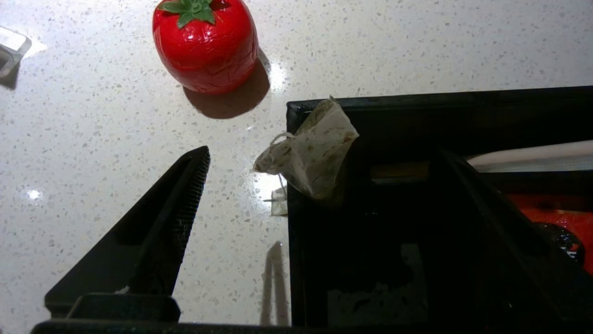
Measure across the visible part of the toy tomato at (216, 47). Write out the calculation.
Physical span ≈ 7.0 cm
Edge pixels: (156, 47), (258, 47)
Apparent span = 258 - 156 = 102 px
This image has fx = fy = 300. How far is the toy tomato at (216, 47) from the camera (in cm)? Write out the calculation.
Depth = focal length * physical span / apparent span = 300 * 7.0 / 102 = 20.6 cm
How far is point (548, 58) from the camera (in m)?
0.232
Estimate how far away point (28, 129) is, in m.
0.252
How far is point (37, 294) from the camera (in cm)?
21.1
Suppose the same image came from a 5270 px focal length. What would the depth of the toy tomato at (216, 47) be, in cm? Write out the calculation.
Depth = focal length * physical span / apparent span = 5270 * 7.0 / 102 = 361.7 cm
